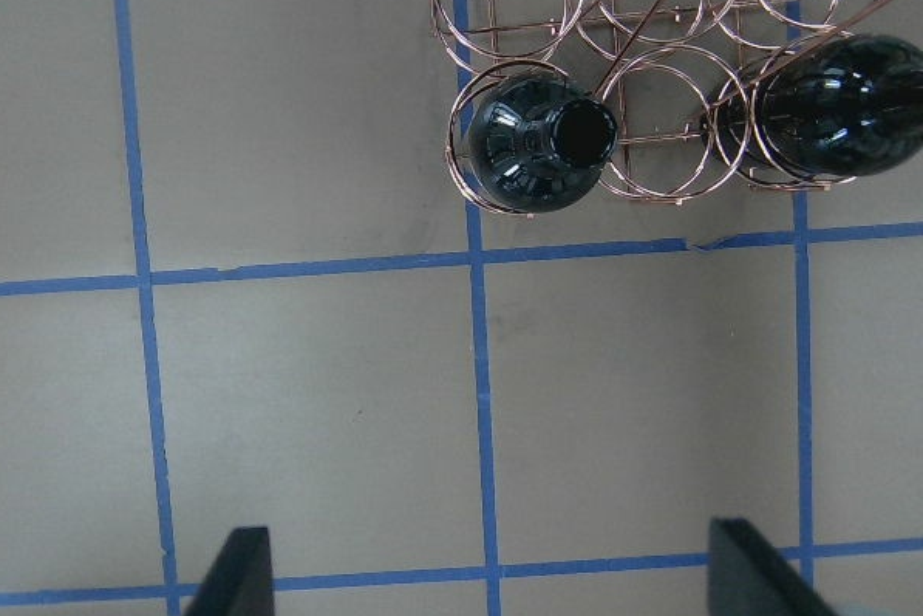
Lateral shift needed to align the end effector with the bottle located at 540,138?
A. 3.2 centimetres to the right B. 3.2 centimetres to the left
A
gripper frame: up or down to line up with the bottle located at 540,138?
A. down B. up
B
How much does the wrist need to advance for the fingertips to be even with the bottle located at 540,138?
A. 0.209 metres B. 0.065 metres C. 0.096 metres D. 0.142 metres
D
